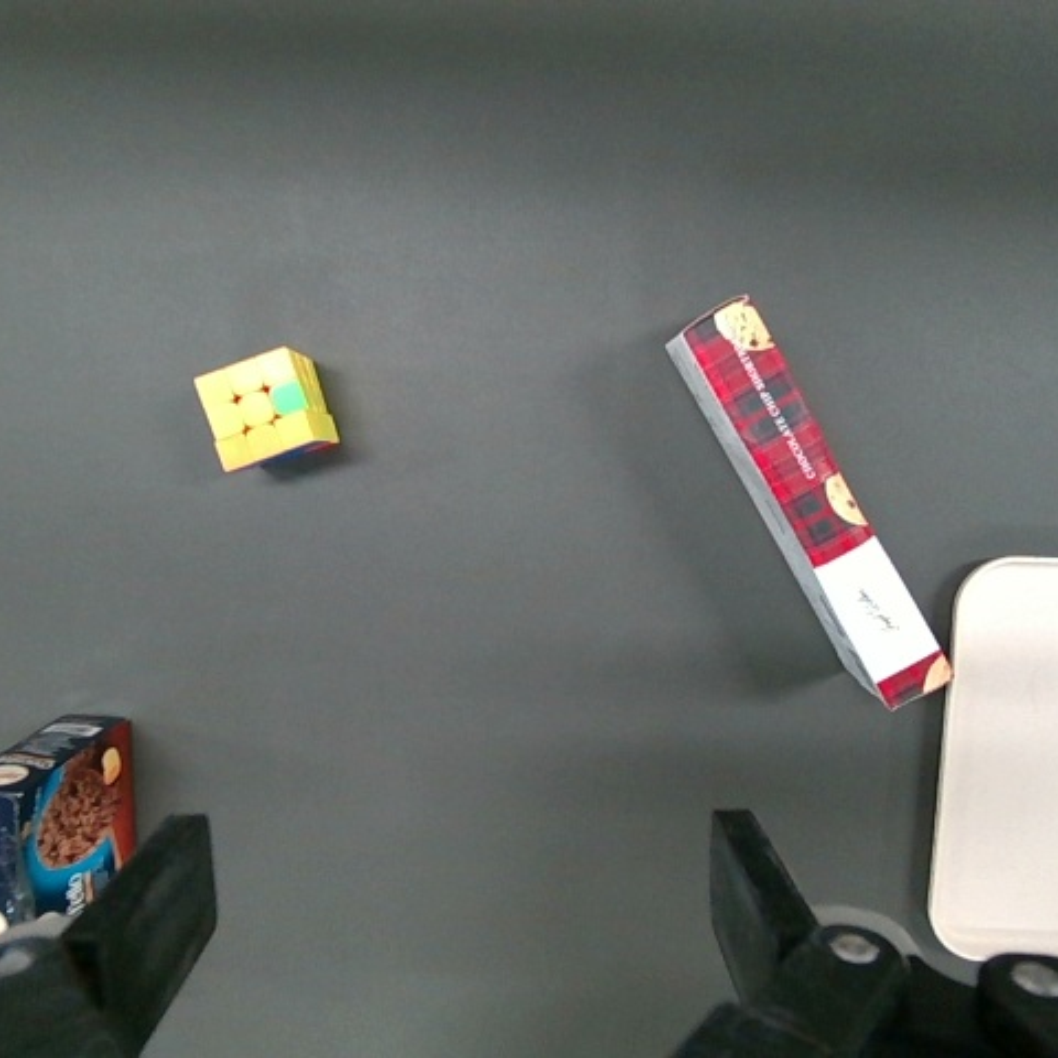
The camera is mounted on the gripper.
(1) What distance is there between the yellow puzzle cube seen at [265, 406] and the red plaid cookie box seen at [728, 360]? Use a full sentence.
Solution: Measured in 3D, the distance from the yellow puzzle cube seen at [265, 406] to the red plaid cookie box seen at [728, 360] is 25.7 centimetres.
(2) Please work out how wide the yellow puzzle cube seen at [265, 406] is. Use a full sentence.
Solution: From the image, the width of the yellow puzzle cube seen at [265, 406] is estimated at 6.6 centimetres.
